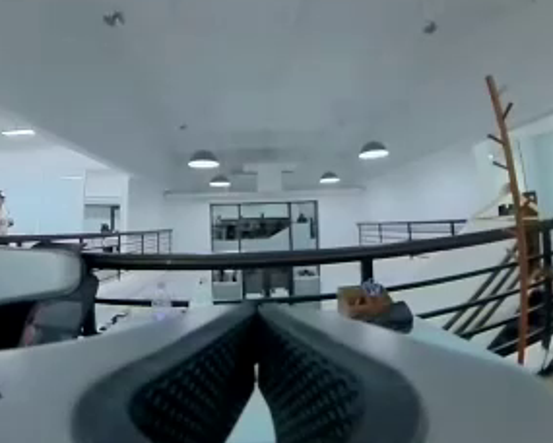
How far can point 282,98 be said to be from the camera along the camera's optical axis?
497.5 centimetres

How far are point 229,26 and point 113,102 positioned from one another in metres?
2.295

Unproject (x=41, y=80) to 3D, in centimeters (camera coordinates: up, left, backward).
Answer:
(146.7, 266.9, -247.7)

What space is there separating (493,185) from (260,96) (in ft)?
14.269

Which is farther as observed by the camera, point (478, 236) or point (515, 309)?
point (515, 309)

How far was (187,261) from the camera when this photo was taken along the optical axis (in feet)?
4.585

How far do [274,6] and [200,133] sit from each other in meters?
3.662

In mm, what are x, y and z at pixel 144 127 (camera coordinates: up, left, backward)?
(1782, 2610, -5222)

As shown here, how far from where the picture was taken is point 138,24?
2.771m

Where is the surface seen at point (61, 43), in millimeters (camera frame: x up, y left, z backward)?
(1965, 2547, -2507)

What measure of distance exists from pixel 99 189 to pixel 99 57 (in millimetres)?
3268

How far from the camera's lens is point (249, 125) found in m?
5.975

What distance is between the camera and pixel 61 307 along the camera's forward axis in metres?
1.084

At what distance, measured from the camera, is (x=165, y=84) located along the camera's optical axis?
414.3 centimetres

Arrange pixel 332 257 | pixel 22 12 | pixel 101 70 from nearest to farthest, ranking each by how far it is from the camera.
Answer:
pixel 332 257
pixel 22 12
pixel 101 70

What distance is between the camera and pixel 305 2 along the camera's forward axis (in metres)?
2.745

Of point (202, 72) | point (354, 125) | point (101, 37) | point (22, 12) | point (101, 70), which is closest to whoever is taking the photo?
point (22, 12)

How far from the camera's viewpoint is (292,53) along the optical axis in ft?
12.220

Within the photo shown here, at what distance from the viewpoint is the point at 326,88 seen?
4688 millimetres

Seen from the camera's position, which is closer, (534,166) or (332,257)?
(332,257)

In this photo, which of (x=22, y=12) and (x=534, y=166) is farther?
(x=534, y=166)

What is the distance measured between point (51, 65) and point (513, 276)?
6175mm

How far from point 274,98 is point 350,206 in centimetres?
416.5
